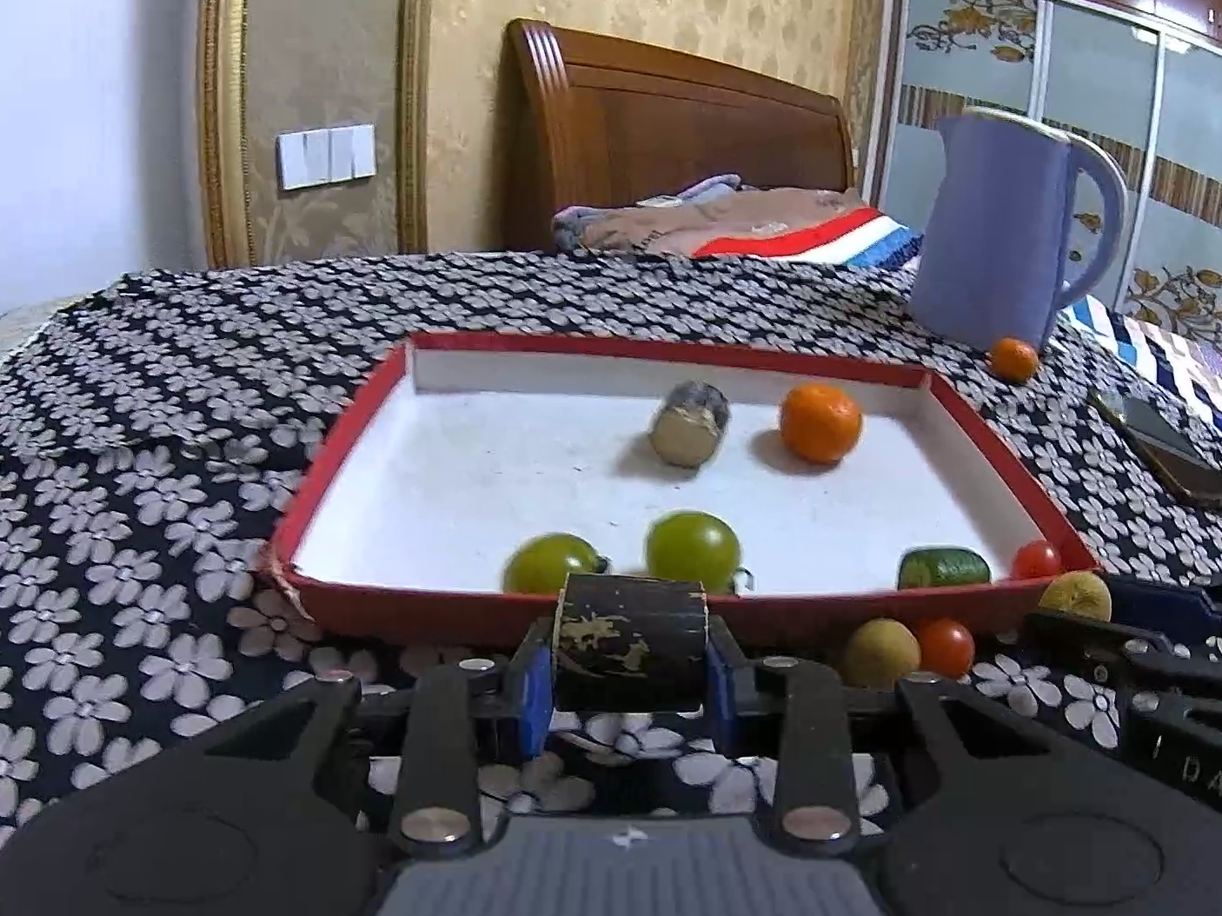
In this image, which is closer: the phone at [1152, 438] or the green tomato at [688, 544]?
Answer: the green tomato
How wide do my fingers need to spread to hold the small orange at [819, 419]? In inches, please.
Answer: ~1.7in
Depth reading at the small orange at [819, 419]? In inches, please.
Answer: ~12.5in
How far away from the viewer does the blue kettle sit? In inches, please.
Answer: ~20.3in
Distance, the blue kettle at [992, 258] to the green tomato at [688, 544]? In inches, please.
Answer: ~19.2in
